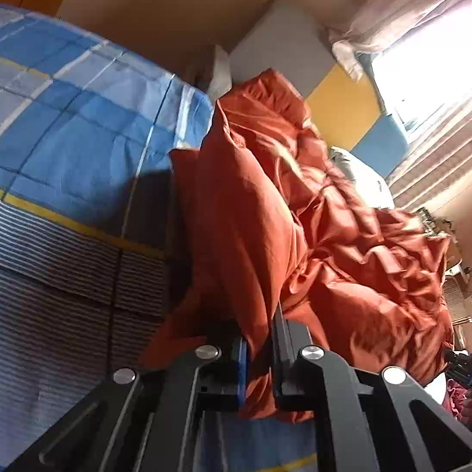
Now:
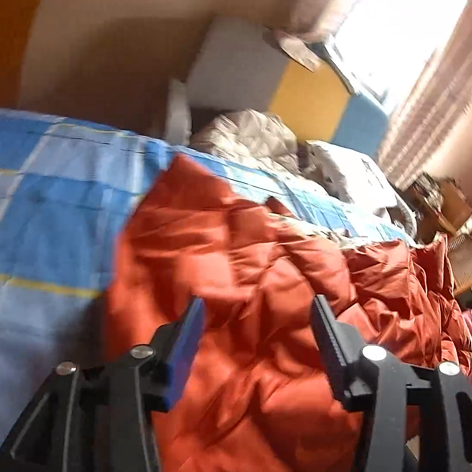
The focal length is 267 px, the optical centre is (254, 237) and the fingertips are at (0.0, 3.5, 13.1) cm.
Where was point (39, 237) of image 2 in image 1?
[59, 154]
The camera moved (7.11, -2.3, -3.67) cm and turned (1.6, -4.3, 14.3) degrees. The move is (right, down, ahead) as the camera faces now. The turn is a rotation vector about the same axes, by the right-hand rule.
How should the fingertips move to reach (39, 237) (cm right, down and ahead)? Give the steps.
Same point in image 1: (59, 154)
Lens distortion: too large to triangulate
Depth ≈ 20.9 cm
Right of the camera ≈ -22.1 cm
Down from the camera ≈ 0.0 cm
From the fingertips = (right, down, depth) - fingertips = (-22.1, 0.0, 20.9) - (0.0, 3.5, 13.1) = (-22.1, -3.5, 7.8) cm
Between the fingers? no
